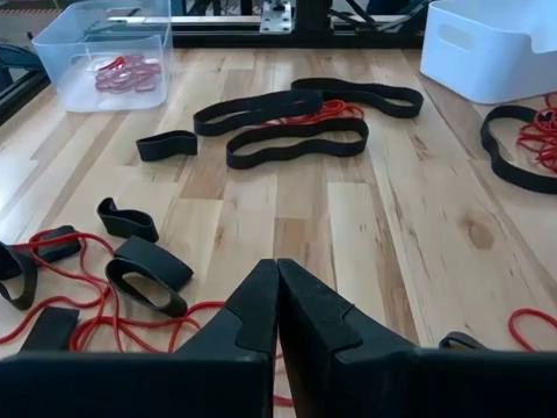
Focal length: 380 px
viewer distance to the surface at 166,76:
0.42 meters
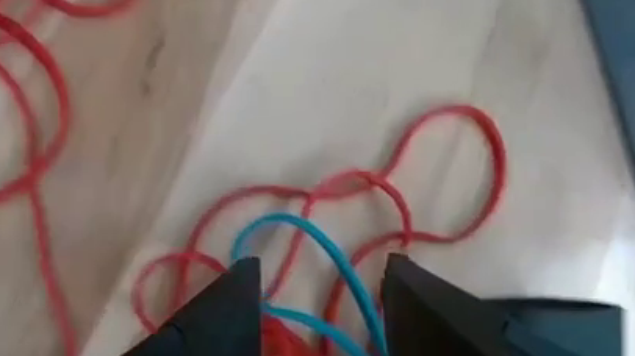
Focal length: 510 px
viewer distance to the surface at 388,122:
0.15 meters
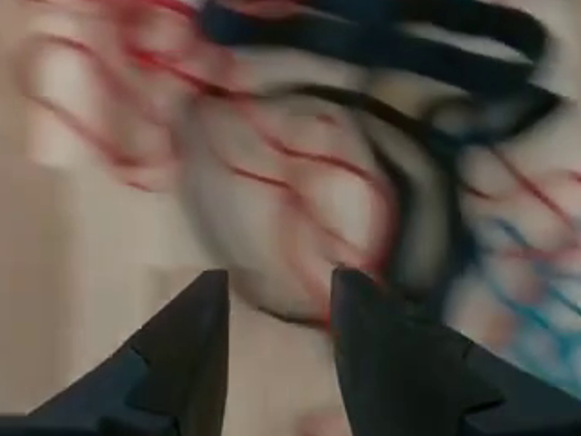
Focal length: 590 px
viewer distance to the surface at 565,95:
0.27 meters
